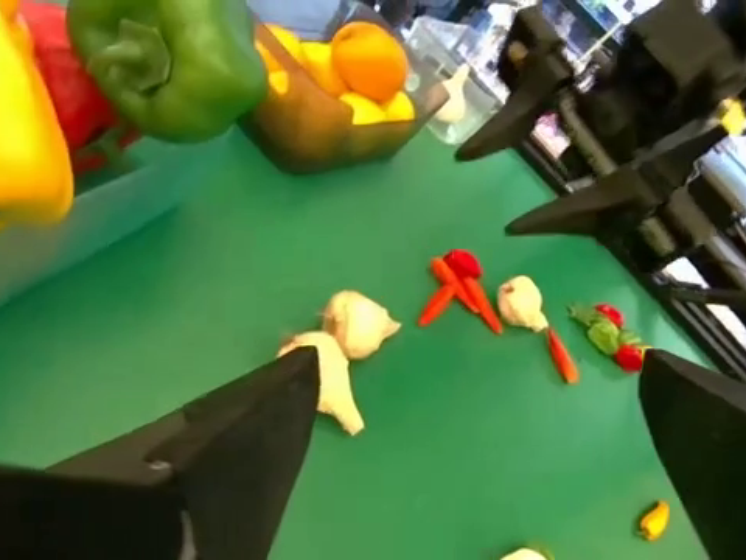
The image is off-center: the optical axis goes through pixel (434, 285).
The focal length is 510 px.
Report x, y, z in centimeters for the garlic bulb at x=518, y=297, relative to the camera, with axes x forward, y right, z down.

(44.8, 7.4, 1.1)

